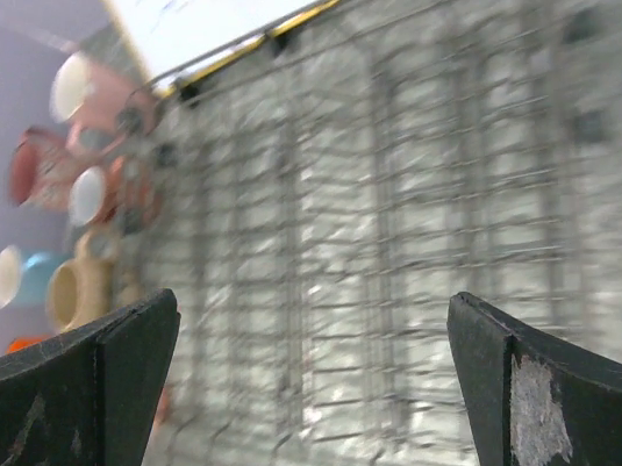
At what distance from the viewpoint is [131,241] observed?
65.7 centimetres

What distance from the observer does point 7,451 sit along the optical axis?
70mm

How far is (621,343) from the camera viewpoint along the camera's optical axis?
0.302 m

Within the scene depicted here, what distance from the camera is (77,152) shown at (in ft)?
1.938

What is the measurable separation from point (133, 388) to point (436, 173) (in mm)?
335

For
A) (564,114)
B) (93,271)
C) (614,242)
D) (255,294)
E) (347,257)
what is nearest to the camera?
(614,242)

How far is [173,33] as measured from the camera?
0.558m

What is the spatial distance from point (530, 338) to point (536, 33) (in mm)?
349

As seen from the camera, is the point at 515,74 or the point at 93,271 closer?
the point at 515,74

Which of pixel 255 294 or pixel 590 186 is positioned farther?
pixel 255 294

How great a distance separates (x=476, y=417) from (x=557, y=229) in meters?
0.263

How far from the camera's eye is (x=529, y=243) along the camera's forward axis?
1.131 feet

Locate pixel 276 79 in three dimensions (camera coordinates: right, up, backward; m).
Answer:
(-0.039, 0.175, -0.529)

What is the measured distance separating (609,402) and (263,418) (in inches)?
18.03

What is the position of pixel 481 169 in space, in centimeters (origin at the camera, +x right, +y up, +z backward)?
(14.2, 5.3, -37.4)

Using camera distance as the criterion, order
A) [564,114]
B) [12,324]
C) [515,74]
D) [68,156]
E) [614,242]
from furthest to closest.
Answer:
[12,324]
[68,156]
[515,74]
[564,114]
[614,242]

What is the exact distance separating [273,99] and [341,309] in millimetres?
253

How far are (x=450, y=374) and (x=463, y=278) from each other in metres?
0.080

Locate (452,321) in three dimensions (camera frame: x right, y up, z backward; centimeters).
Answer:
(4.5, -2.8, -14.2)

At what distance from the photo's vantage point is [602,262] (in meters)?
0.315

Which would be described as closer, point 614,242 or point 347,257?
point 614,242

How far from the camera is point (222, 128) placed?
57.1 cm

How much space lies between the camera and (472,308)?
12.4 cm
